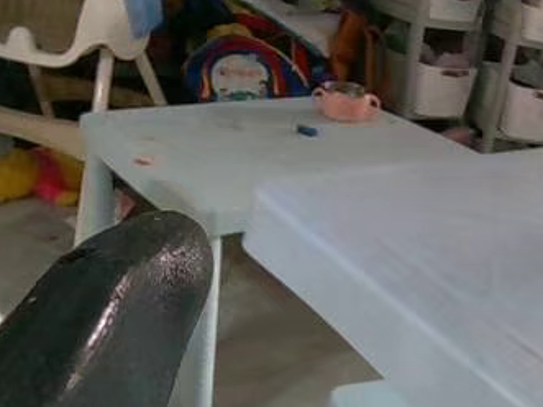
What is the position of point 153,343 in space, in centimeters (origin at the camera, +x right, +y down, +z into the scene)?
(-1.4, 1.7, 8.3)

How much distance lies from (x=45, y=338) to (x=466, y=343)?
10.24 inches

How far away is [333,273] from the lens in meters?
0.364

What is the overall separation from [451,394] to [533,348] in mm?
44

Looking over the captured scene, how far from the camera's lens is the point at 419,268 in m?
0.358

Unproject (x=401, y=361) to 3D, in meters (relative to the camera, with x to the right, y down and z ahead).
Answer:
(0.064, 0.078, 0.325)

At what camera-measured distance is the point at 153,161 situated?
4.021 feet

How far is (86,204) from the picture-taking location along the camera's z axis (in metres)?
1.457

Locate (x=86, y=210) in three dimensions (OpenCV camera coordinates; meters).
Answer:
(-0.381, 0.015, 1.463)

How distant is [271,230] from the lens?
0.406m

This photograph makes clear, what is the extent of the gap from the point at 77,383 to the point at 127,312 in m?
0.012

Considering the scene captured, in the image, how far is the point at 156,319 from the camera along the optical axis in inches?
3.33

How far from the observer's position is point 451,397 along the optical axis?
297 millimetres

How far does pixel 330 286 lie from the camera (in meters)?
0.366

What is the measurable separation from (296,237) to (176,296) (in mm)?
298

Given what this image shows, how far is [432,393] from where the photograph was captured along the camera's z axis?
307 millimetres

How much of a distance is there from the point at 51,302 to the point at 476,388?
24.7 centimetres
